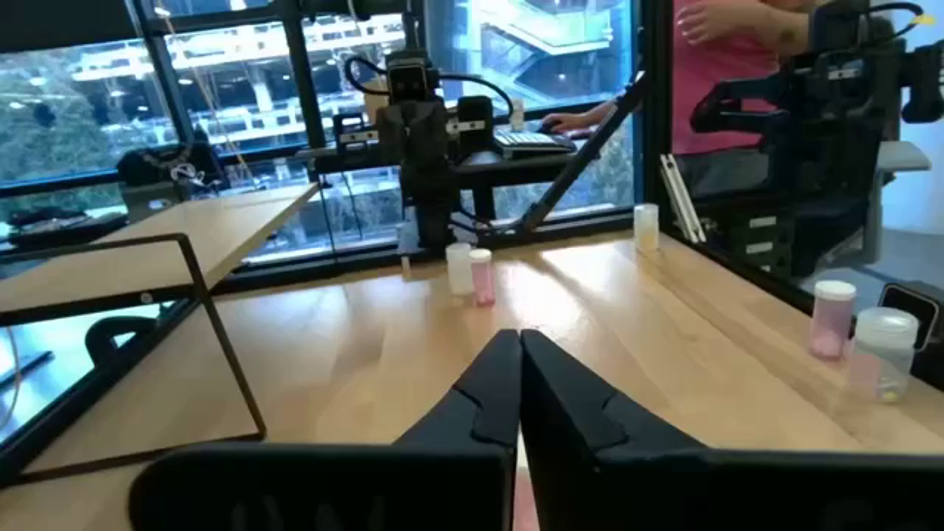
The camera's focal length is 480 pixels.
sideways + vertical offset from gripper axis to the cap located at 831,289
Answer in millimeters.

right by 274 millimeters and down by 89 millimeters

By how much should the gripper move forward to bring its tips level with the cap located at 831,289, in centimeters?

25.5 centimeters

